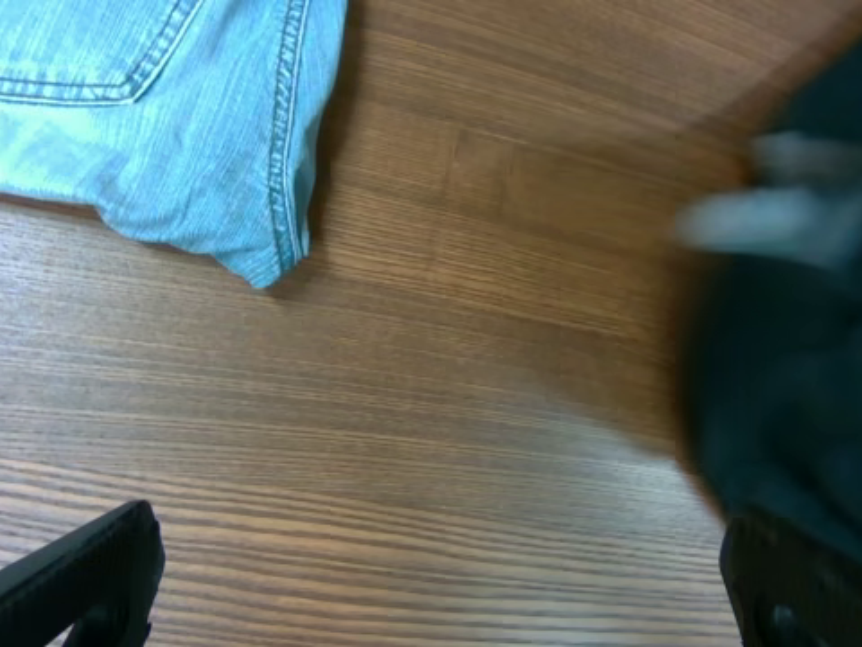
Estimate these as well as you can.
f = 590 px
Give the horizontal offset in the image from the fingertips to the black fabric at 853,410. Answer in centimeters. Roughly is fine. Right 27 centimeters
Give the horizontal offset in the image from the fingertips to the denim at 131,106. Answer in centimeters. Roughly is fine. Left 14 centimeters
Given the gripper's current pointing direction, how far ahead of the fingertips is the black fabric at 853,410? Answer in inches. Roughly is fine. 10 inches
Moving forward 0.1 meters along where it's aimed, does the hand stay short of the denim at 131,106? Yes
